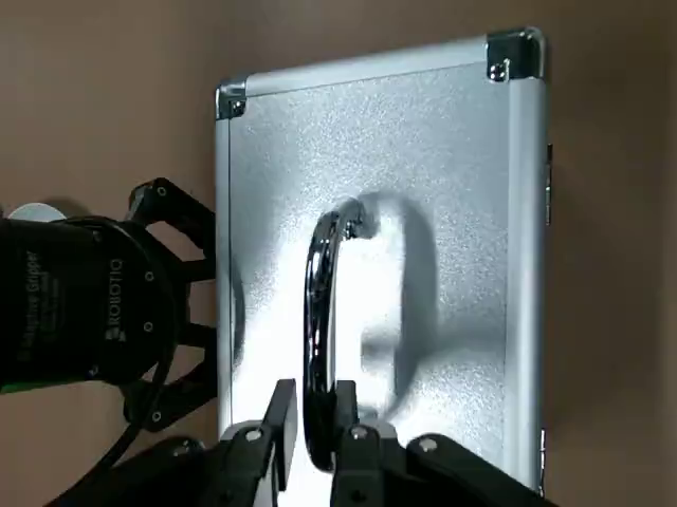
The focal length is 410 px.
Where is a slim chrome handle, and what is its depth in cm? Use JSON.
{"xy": [346, 222], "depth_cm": 16.5}
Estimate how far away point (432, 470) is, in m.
0.097
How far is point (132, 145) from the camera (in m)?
0.445
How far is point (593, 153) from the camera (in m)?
0.284
